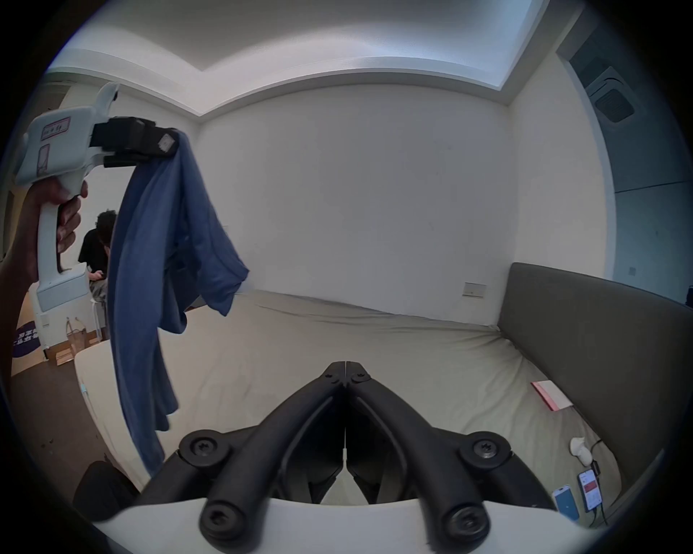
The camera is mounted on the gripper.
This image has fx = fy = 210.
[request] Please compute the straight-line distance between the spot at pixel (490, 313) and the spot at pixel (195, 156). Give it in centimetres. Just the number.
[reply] 335
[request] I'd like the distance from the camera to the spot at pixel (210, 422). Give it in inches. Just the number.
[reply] 15
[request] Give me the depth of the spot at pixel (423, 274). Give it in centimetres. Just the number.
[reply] 136
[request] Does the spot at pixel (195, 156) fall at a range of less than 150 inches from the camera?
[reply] Yes
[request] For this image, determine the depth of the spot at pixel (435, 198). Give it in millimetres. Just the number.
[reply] 1267
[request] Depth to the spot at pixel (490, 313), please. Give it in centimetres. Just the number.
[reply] 126
